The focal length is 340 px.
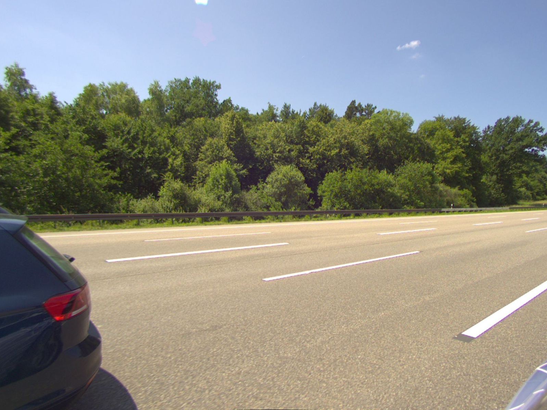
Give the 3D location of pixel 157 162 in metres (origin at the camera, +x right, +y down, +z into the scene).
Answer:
(-12.13, -4.22, 35.39)

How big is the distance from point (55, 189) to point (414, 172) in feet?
145

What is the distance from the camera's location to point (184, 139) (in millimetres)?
43509

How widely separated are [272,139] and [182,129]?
1172 centimetres

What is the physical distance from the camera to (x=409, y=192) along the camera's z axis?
46430mm

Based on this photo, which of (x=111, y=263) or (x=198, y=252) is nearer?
(x=111, y=263)

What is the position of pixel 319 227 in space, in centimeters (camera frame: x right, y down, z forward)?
(262, 124, 1911)

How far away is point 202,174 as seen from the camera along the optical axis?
37423mm

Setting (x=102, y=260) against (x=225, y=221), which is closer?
(x=102, y=260)

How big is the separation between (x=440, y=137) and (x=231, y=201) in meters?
57.8

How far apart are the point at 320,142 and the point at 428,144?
106 ft

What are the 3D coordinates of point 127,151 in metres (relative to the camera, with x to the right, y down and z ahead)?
(-13.95, -4.89, 32.41)

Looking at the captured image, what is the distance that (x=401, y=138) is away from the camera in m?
65.7

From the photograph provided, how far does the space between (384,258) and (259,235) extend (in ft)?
22.2

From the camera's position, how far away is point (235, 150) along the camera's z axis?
42.3m

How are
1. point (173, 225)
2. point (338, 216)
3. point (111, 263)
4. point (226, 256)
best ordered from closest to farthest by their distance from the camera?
1. point (111, 263)
2. point (226, 256)
3. point (173, 225)
4. point (338, 216)

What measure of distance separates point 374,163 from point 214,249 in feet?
175

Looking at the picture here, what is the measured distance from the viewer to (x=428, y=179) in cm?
5078

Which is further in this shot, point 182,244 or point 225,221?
point 225,221

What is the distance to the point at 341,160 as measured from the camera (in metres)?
50.6

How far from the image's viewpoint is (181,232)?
1573 centimetres

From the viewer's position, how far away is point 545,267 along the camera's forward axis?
7841 millimetres

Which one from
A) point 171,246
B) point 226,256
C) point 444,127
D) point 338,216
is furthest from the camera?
point 444,127
